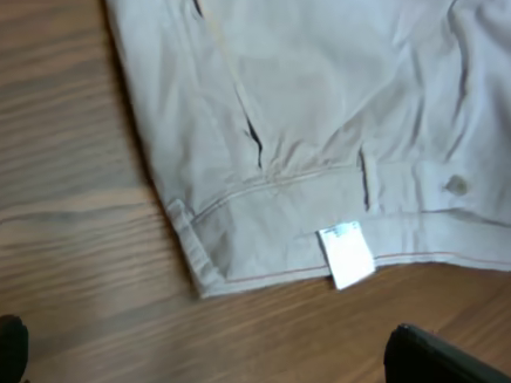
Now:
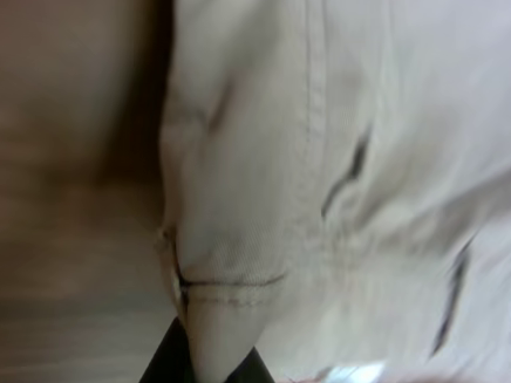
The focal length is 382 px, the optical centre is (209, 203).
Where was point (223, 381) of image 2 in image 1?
on the gripper
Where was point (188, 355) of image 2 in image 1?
on the gripper
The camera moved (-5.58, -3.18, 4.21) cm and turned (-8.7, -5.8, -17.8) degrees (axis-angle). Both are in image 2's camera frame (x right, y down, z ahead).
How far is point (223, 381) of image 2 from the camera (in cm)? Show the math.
Same point in image 1: it moves with the camera, so can't triangulate
Estimated depth ≈ 6.8 cm
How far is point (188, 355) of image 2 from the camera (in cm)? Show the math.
Same point in image 1: it moves with the camera, so can't triangulate
Estimated depth ≈ 7.3 cm
